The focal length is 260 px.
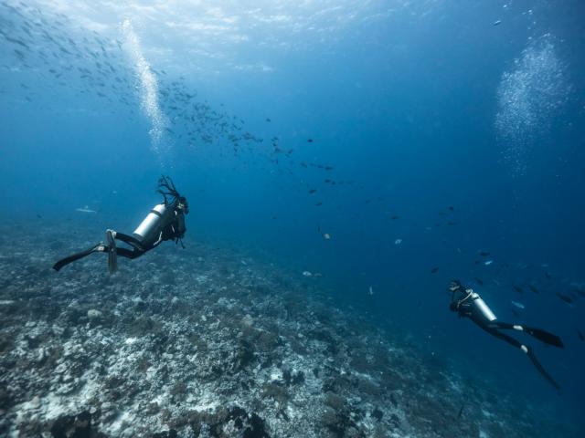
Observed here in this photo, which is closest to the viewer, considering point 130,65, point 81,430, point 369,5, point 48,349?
point 81,430

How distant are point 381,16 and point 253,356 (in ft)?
116

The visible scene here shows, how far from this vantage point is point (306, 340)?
35.3 feet

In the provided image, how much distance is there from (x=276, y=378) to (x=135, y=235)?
19.4 ft

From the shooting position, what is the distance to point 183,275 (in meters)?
14.9

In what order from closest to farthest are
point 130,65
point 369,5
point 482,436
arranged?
point 482,436, point 369,5, point 130,65

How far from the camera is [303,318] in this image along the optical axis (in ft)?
41.9

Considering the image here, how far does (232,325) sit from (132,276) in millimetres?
6497

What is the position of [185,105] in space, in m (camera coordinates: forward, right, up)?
(54.88, -22.64, 23.99)

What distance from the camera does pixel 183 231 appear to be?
774 cm

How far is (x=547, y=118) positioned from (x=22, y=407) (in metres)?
67.7

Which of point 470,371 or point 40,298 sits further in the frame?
point 470,371

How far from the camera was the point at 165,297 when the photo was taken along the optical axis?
11547mm

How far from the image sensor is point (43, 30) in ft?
82.5

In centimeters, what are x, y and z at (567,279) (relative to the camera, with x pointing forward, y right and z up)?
(4356, 4596, -1017)

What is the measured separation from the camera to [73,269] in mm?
13039

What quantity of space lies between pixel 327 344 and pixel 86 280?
1124cm

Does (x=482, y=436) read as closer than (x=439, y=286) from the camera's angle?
Yes

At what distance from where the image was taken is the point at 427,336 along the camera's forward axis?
19047mm

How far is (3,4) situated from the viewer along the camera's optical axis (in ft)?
71.5

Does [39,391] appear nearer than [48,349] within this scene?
Yes

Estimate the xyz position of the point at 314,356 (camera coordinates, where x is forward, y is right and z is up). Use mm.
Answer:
(9781, 841, -5168)

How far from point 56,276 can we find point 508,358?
33.5 m
